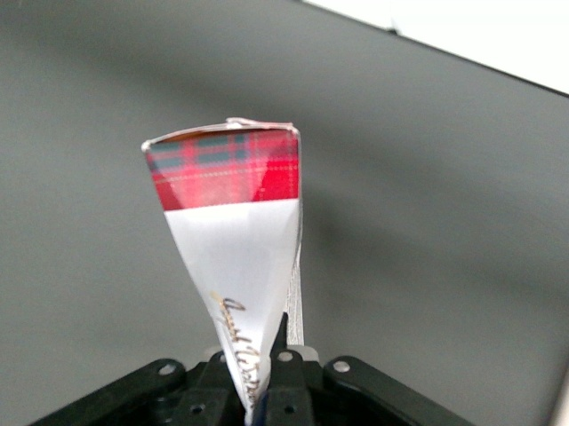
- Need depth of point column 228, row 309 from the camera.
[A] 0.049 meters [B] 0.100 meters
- [B] 0.100 meters
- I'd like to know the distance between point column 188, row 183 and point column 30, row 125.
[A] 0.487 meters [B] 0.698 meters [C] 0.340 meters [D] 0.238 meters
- [C] 0.340 meters
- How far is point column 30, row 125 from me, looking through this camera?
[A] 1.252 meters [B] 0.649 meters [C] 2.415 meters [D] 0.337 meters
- [D] 0.337 meters
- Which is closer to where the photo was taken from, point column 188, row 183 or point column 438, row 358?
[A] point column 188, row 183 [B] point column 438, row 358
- [A] point column 188, row 183
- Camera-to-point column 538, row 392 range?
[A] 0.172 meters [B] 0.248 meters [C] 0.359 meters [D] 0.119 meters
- [C] 0.359 meters
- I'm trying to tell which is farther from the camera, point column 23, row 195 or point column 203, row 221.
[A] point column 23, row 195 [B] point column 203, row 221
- [A] point column 23, row 195
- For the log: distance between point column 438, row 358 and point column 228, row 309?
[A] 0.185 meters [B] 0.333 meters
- [B] 0.333 meters
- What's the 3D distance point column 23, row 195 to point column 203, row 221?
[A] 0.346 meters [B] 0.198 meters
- [A] 0.346 meters
